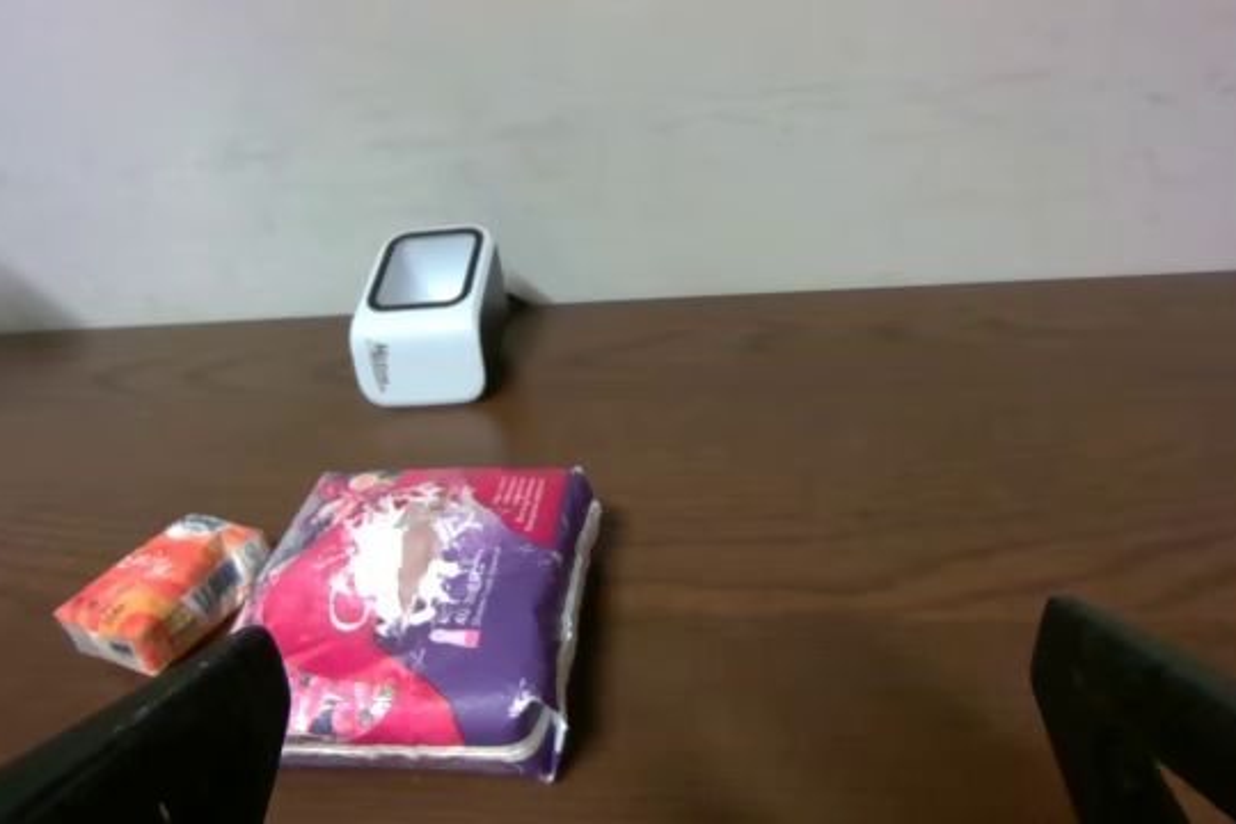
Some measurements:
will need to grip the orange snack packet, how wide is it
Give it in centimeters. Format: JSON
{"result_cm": 5.0}
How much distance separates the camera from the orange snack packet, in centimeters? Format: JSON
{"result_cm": 32.2}
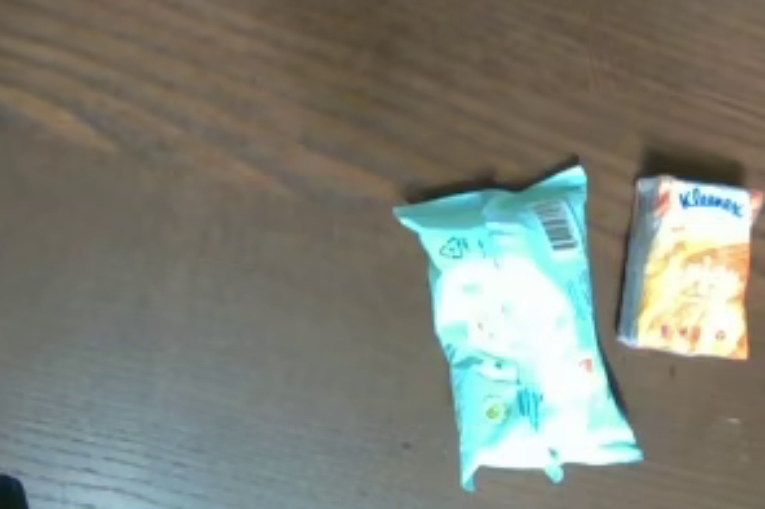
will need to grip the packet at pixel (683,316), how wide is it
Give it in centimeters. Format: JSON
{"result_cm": 4.9}
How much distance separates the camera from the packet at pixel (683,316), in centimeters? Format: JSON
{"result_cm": 34.8}
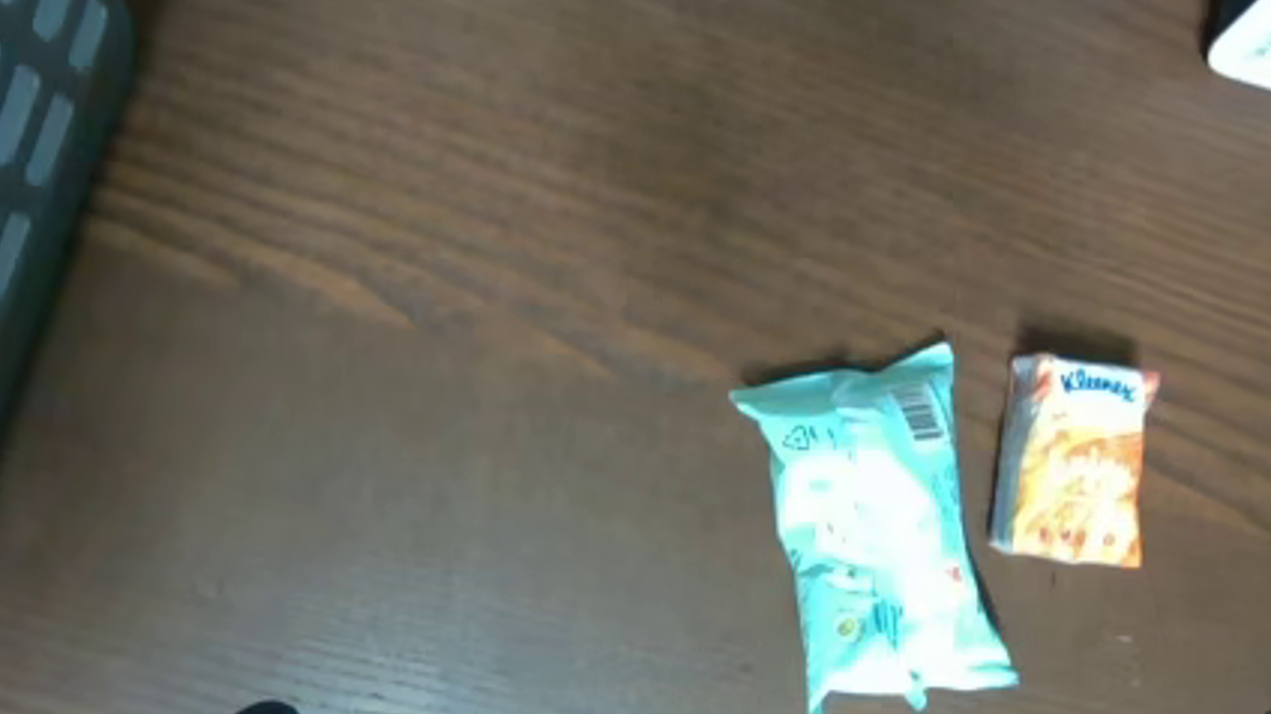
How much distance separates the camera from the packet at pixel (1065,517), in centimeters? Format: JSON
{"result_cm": 34.8}
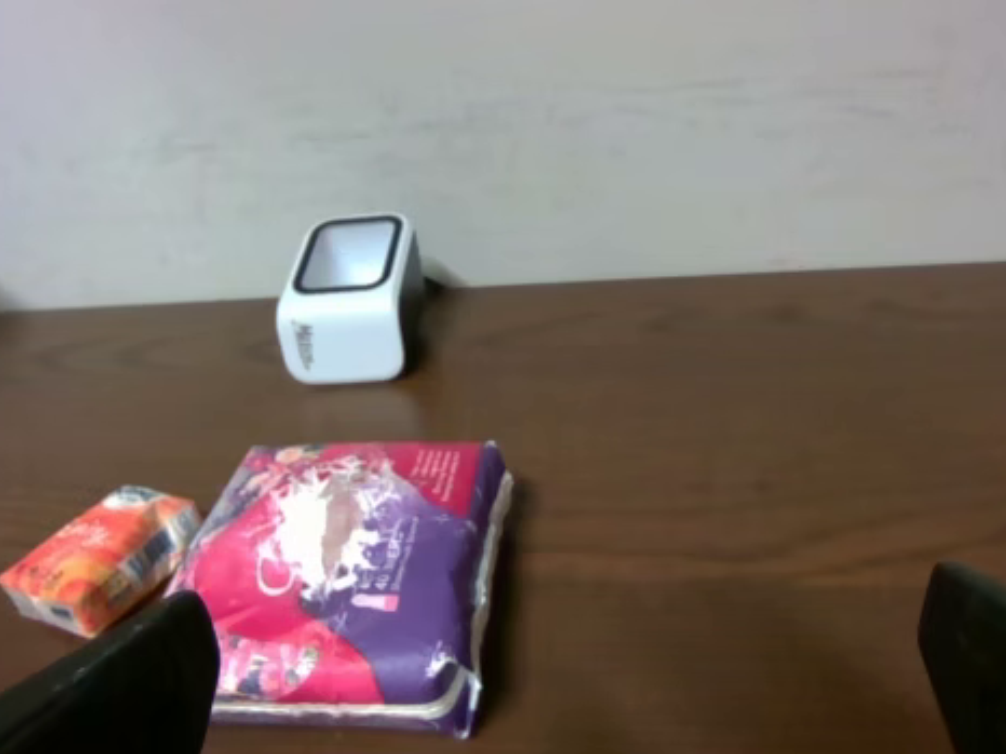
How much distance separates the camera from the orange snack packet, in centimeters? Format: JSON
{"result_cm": 32.2}
